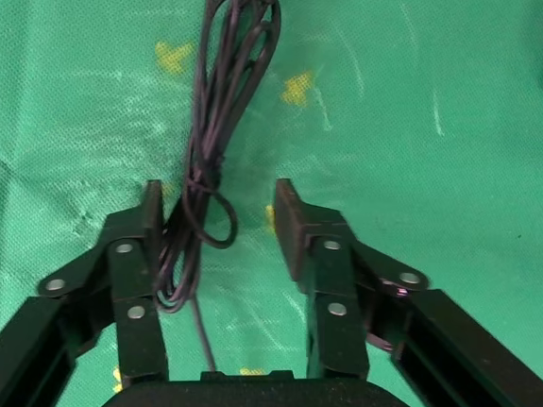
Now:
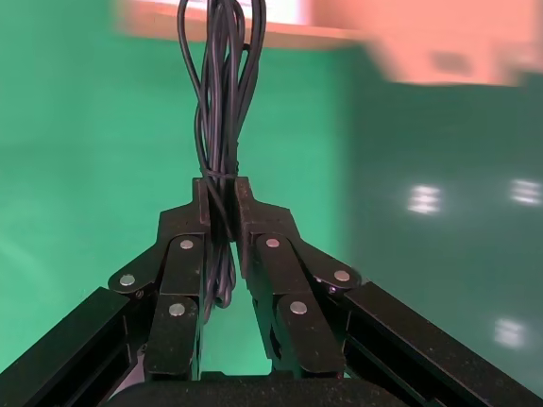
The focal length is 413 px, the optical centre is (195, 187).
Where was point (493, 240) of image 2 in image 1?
out of view
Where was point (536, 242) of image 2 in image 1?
out of view
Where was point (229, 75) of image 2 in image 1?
moved
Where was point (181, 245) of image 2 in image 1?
on the gripper
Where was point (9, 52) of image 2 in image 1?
[393, 97]
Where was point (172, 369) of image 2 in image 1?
on the gripper
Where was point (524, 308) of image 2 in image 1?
out of view
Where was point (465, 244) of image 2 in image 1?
out of view
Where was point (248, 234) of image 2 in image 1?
on the gripper
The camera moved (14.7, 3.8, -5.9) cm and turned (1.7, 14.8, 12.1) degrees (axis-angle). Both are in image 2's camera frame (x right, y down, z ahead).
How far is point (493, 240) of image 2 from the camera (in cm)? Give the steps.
Same point in image 1: out of view, so can't triangulate
Depth by eye ≈ 48.3 cm
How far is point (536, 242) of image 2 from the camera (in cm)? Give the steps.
Same point in image 1: out of view, so can't triangulate
Depth by eye ≈ 51.3 cm
